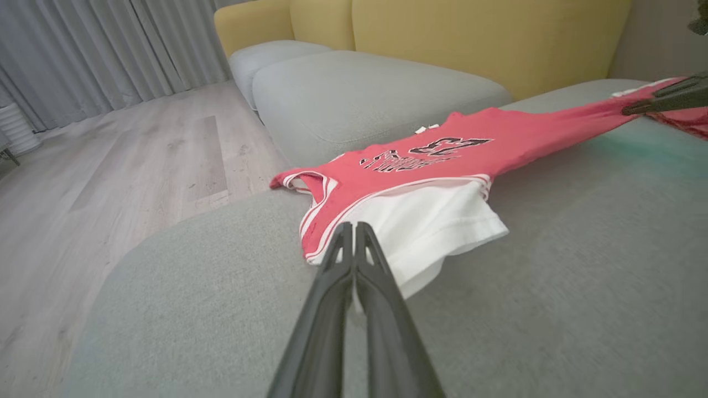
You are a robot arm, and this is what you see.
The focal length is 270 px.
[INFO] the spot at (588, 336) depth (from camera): 17.6cm.
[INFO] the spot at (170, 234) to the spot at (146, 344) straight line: 17.1cm.
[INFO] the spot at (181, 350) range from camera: 21.3cm.
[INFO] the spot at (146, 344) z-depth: 22.5cm.
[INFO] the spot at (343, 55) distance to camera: 121.1cm.
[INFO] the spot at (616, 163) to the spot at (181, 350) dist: 48.5cm.
